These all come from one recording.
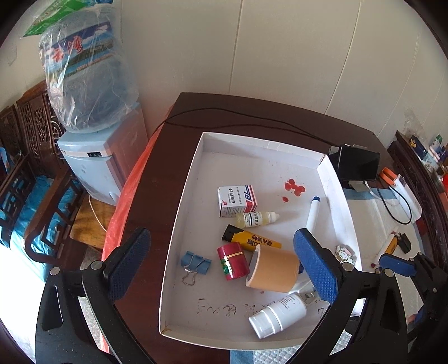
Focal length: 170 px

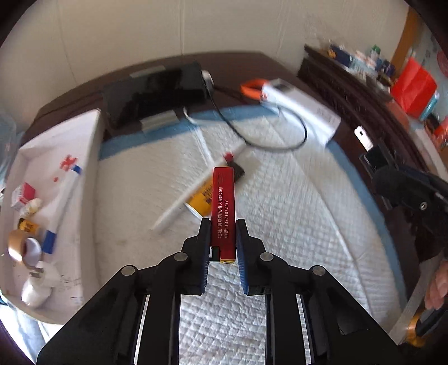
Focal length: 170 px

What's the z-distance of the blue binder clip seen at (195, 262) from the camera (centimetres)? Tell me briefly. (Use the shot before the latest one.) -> It's 19.0 cm away.
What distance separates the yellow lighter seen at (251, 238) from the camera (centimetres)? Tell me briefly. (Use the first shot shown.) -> Around 20.7 cm.
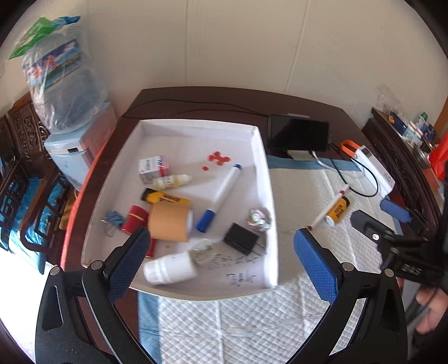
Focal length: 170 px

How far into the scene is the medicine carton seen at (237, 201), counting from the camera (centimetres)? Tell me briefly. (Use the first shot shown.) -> The medicine carton seen at (237, 201) sits about 21.8 cm away.
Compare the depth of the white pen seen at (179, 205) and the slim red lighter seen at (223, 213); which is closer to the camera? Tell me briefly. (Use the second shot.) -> That's the slim red lighter.
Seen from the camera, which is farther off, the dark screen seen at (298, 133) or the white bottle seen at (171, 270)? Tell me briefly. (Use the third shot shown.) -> The dark screen is the farther one.
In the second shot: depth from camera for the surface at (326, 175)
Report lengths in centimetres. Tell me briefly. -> Roughly 22.7 cm.
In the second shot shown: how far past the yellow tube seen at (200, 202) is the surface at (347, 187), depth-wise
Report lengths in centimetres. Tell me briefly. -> 4.2 cm farther.
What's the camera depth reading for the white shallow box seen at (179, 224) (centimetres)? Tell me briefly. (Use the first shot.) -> Roughly 19.8 cm.
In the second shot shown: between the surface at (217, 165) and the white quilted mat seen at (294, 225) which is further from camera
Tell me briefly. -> The surface at (217, 165) sits farther back.
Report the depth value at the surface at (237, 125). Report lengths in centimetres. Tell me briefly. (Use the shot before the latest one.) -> I'd estimate 25.8 cm.
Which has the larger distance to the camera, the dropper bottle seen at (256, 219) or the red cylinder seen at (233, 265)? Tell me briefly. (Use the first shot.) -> That's the dropper bottle.
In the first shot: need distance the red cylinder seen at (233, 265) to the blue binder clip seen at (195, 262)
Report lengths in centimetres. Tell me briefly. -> Close to 4.7 cm.
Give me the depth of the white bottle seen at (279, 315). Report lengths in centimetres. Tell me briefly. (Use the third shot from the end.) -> The camera is 13.0 cm from the white bottle seen at (279, 315).
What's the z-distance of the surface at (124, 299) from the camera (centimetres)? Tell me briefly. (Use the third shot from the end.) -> Close to 15.0 cm.
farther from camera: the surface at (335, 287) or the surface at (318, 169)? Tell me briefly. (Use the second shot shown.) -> I think the surface at (318, 169).
